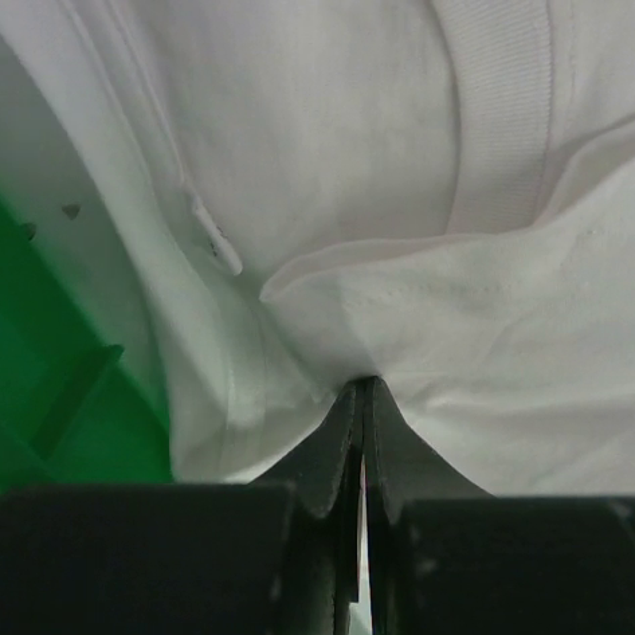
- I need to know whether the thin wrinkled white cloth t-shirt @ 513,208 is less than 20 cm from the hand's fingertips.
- Yep
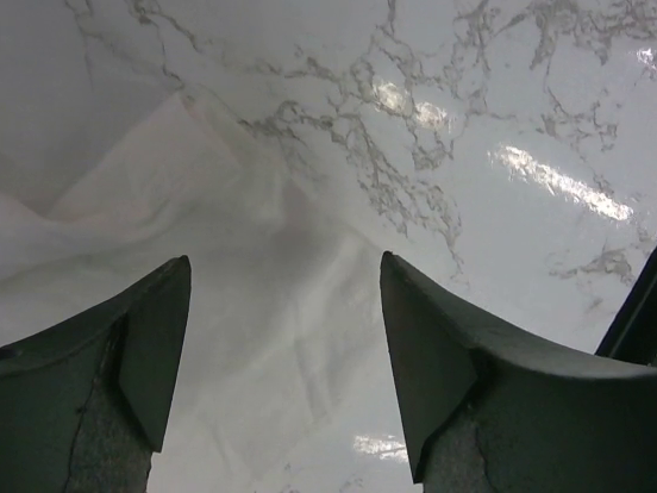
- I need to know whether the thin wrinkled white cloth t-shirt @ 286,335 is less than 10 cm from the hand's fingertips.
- Yep
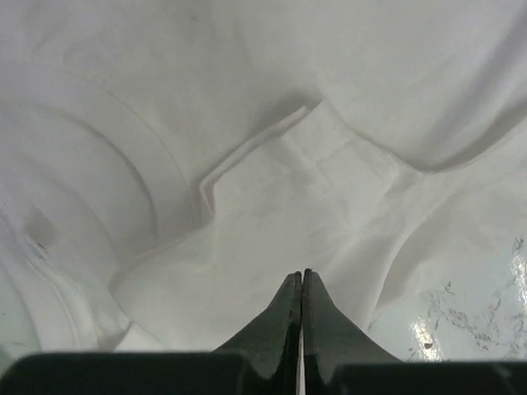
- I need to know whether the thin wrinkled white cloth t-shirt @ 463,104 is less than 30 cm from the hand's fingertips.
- Yep
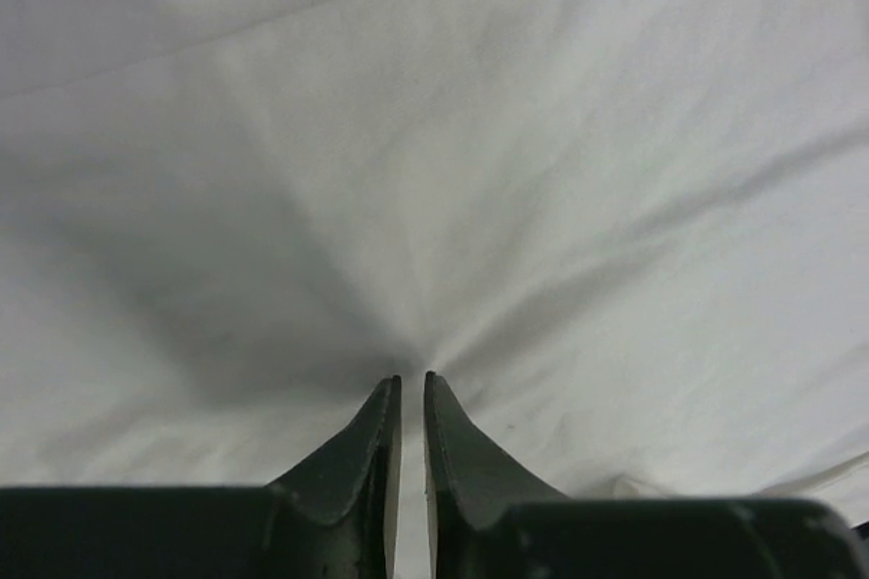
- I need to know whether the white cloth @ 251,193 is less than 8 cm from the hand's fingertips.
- Yep
